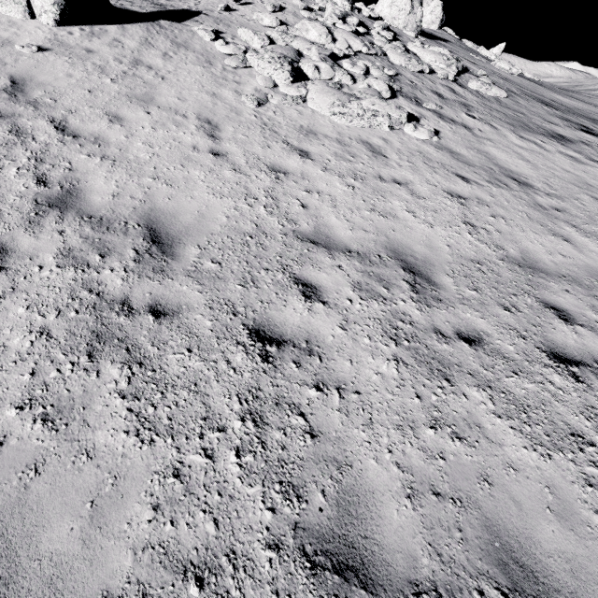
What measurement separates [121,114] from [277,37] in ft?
25.6

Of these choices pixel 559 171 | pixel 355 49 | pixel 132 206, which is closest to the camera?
pixel 132 206

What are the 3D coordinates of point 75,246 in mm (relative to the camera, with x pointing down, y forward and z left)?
(-738, 4180, 3128)

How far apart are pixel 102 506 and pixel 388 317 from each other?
12.1ft

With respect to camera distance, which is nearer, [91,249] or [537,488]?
[537,488]

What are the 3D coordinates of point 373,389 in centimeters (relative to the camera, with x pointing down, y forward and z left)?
(105, 348, -86)

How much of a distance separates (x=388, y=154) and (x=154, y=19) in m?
10.2

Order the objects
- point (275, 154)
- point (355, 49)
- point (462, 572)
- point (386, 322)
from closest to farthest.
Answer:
point (462, 572)
point (386, 322)
point (275, 154)
point (355, 49)

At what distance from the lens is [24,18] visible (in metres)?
8.79

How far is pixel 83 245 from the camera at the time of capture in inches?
166

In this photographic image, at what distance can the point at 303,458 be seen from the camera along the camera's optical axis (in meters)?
2.90

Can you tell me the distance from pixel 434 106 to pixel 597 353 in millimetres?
10011

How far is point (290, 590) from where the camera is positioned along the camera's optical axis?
2256mm

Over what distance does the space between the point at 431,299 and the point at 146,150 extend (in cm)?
605

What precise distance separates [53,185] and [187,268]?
2916 mm

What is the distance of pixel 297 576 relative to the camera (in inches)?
91.2

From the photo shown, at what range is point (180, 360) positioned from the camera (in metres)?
3.35

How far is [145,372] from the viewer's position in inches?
126

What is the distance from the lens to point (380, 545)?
98.7 inches

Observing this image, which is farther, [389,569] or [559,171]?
[559,171]

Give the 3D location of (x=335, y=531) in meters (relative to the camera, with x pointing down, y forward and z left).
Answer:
(1.97, 2.53, -0.31)

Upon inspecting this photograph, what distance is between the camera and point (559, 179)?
8625 millimetres

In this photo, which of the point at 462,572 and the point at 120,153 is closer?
the point at 462,572
